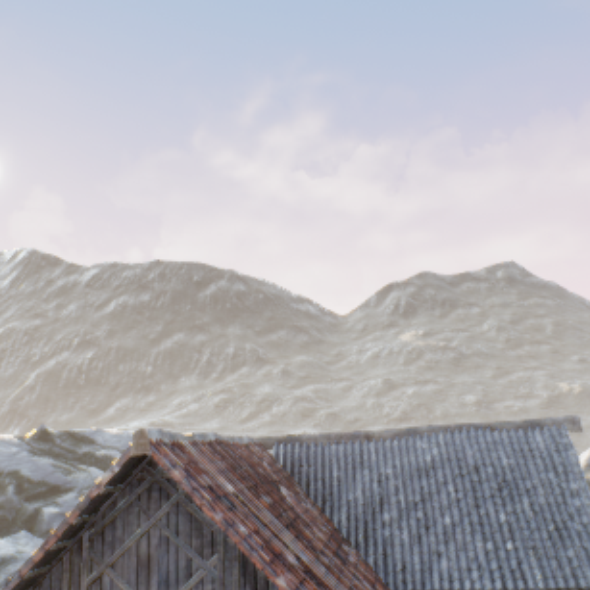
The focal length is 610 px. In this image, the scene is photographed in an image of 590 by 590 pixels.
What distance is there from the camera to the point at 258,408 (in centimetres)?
7961

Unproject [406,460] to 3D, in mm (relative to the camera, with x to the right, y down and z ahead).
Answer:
(2615, 3922, 14872)

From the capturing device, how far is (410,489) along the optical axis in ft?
46.8

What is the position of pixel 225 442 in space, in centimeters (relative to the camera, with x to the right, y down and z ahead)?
(-137, 292, 1227)

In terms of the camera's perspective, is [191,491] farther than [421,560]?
No

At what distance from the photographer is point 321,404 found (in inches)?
3168

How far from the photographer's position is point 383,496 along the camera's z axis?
46.8 ft

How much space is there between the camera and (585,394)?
3081 inches

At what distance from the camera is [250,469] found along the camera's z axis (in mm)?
11880

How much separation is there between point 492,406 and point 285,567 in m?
73.4

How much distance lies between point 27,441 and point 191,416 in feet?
172

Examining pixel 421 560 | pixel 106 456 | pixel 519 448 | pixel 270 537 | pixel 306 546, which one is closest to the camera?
pixel 270 537

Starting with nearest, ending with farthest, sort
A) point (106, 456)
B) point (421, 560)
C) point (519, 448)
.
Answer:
point (421, 560)
point (519, 448)
point (106, 456)

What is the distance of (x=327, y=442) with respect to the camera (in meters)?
15.6

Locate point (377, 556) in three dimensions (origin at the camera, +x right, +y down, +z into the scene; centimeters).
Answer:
(169, 542, 1316)

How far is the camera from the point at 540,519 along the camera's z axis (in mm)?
13241

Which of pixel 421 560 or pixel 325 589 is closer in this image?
pixel 325 589

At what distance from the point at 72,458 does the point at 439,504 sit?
20.0 metres

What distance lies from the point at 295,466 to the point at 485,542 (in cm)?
458

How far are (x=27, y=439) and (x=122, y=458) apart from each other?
23.2 m

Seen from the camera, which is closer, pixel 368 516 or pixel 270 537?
pixel 270 537

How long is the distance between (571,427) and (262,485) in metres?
7.99

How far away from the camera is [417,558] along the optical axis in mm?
12960
